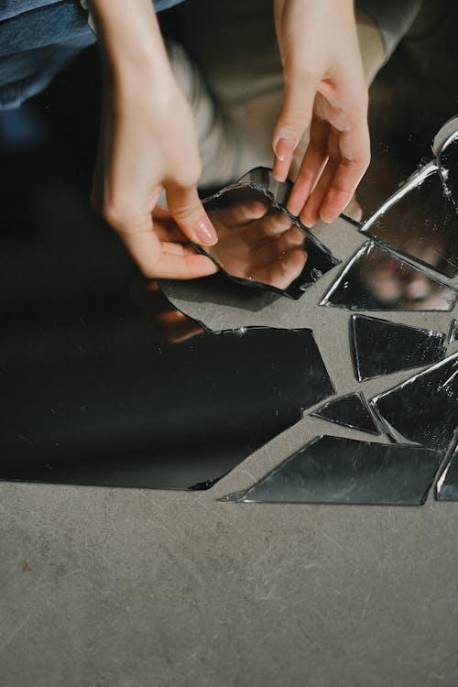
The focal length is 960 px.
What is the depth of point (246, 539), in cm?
70.6
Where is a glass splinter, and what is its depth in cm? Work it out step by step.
Pixel: (348, 474)
Opposite edges: (227, 496), (438, 465)
Size in pixels = √((438 − 227)² + (496 − 465)²) = 213 px
Actual size ≈ 15.5 cm
Distance = focal length × actual size ÷ size in pixels = 960 × 15.5 ÷ 213 = 69.9 cm
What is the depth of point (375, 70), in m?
0.657
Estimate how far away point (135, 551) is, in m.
0.697
